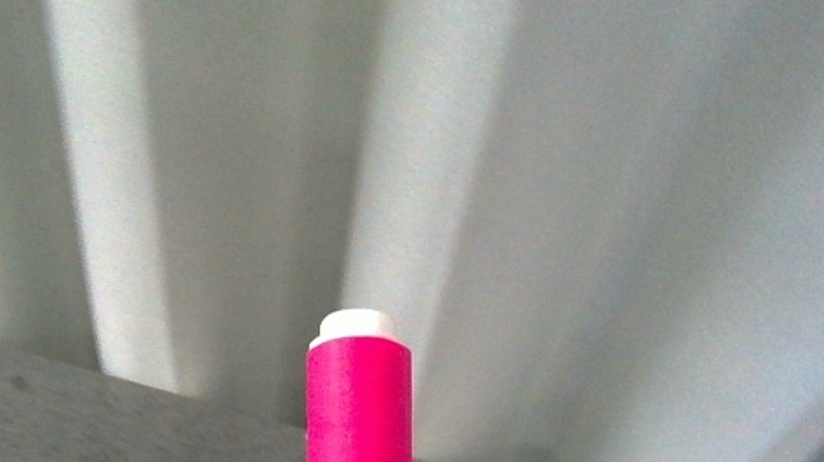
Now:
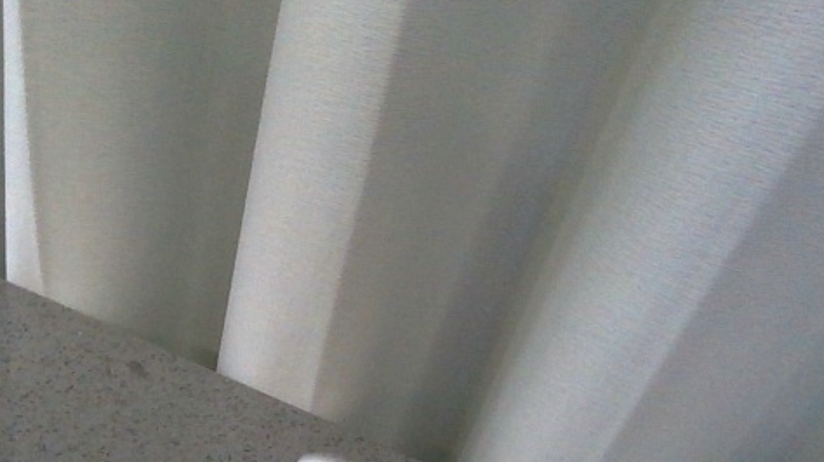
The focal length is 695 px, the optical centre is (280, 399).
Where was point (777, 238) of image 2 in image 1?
[495, 211]
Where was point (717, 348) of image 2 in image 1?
[478, 301]
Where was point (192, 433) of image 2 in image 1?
[70, 437]
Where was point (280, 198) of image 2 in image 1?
[97, 222]
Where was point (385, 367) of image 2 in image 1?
[238, 339]
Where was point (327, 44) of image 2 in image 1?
[90, 93]
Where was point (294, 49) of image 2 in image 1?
[68, 95]
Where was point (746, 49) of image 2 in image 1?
[424, 63]
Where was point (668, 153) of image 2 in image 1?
[395, 149]
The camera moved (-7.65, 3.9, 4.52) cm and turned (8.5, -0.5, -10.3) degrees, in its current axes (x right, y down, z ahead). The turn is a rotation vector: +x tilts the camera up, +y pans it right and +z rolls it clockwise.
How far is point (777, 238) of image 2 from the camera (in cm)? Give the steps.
Match in image 1: (495, 211)
Lens distortion: small
With the camera's turn undone = (495, 211) rotated by (-8.5, 0.5, 10.3) degrees = (517, 358)
Parallax in x = 517 - 777 = -260 px
Pixels from centre = 517 - 280 = 237 px
Depth = (focal length * move right - pixels from centre * move ahead) / parallax = (695 * (-7.65) - 237 * 4.52) / (-260) = (-5316.75 - 1071.24) / (-260) = -6387.99 / (-260) = 24.6 cm
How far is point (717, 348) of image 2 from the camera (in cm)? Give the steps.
Match in image 1: (478, 301)
Lens distortion: small
With the camera's turn undone = (478, 301) rotated by (-8.5, 0.5, 10.3) degrees = (488, 441)
Parallax in x = 488 - 717 = -229 px
Pixels from centre = 488 - 280 = 208 px
Depth = (focal length * move right - pixels from centre * move ahead) / parallax = (695 * (-7.65) - 208 * 4.52) / (-229) = (-5316.75 - 940.16) / (-229) = -6256.91 / (-229) = 27.3 cm
